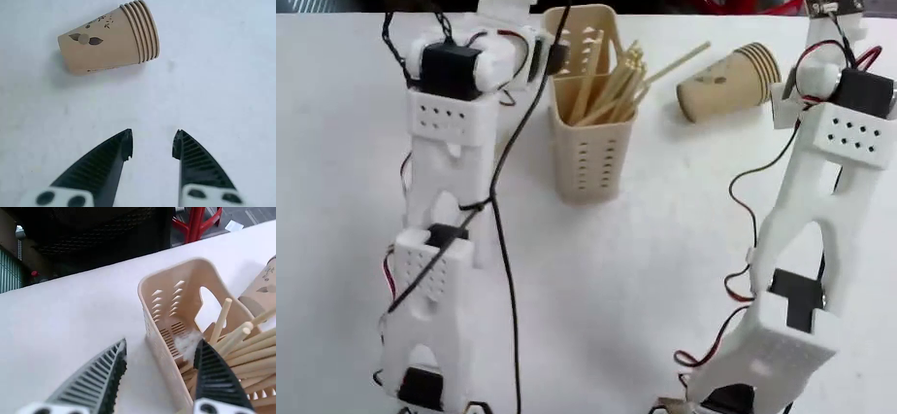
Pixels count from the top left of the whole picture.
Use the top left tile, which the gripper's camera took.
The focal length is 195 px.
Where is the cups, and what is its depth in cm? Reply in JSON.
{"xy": [110, 41], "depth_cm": 21.3}
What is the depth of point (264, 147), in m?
0.30
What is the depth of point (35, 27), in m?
0.26
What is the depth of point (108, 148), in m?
0.11
